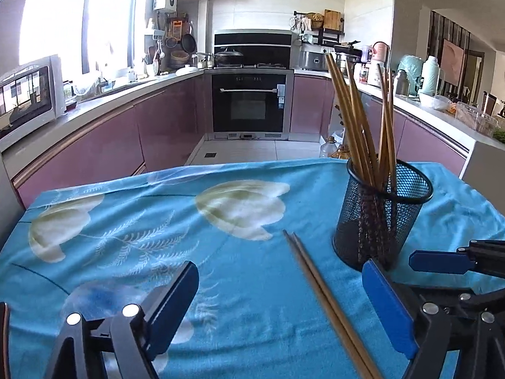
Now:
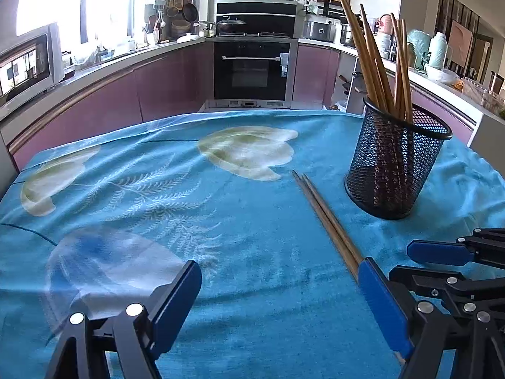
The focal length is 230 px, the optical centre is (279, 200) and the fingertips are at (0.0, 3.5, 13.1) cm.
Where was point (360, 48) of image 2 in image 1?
[343, 108]
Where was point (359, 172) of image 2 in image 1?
[345, 228]
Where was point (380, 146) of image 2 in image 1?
[363, 209]
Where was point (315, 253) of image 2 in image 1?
[301, 310]
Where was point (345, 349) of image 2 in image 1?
out of view
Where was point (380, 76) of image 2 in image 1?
[364, 137]
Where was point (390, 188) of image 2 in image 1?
[373, 246]
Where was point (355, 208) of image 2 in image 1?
[341, 264]
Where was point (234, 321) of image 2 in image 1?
[231, 369]
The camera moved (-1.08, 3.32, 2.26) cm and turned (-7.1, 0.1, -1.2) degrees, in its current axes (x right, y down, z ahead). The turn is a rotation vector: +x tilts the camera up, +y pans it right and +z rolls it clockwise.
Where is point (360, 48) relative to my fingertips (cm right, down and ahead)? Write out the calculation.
Same point in image 1: (343, 108)
Lens distortion: too large to triangulate
Depth ≈ 17.0 cm
Right of the camera ≈ 7.5 cm
Down from the camera ≈ -14.1 cm
From the fingertips = (right, down, depth) − fingertips = (7.5, -14.1, 17.0) − (0.0, 3.5, 13.1) = (7.5, -17.6, 3.9) cm
If I closed now, would that point be between the fingertips? no
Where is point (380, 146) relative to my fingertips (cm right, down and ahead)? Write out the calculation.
Same point in image 1: (363, 209)
Lens distortion: too large to triangulate
Depth ≈ 17.9 cm
Right of the camera ≈ 8.6 cm
Down from the camera ≈ -4.5 cm
From the fingertips = (right, down, depth) − fingertips = (8.6, -4.5, 17.9) − (0.0, 3.5, 13.1) = (8.6, -8.0, 4.8) cm
If I closed now, would that point be between the fingertips? no
